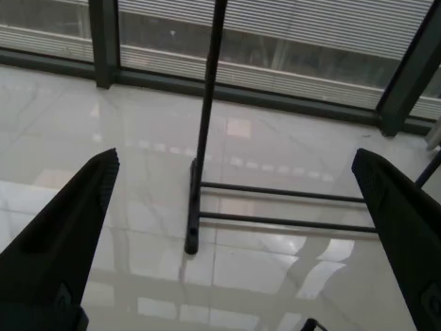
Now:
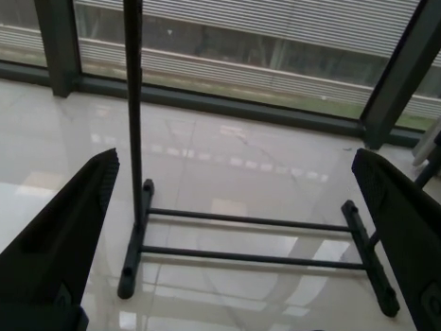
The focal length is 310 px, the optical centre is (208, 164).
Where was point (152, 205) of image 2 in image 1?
[203, 179]
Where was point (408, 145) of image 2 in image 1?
[421, 133]
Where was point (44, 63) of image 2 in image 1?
[91, 59]
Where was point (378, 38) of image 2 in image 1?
[391, 35]
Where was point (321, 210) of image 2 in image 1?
[345, 184]
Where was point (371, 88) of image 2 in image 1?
[384, 80]
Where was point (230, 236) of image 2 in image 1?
[271, 206]
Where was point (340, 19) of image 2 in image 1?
[357, 18]
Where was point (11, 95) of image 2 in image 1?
[59, 86]
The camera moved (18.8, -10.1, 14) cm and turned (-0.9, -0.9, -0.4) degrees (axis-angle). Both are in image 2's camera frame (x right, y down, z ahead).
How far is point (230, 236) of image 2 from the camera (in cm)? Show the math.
Same point in image 1: (271, 206)
Lens distortion: small
Corrected for the turn = (271, 206) rotated by (0.9, 0.9, 0.4) degrees = (276, 202)
Disparity in x = 276 - 230 = 46 px
Pixels from centre = 276 - 208 = 68 px
Depth = (focal length * move right - pixels from centre * move ahead) / disparity = (310 * 18.8 - 68 * 14) / 46 = (5828 - 952) / 46 = 4876 / 46 = 106.0 cm
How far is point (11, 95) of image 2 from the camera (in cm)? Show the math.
Same point in image 1: (59, 86)
Lens distortion: small
Corrected for the turn = (59, 86) rotated by (0.9, 0.9, 0.4) degrees = (65, 80)
Disparity in x = 65 - 11 = 54 px
Pixels from centre = 65 - 208 = -143 px
Depth = (focal length * move right - pixels from centre * move ahead) / disparity = (310 * 18.8 - (-143) * 14) / 54 = (5828 - (-2002)) / 54 = 7830 / 54 = 145.0 cm
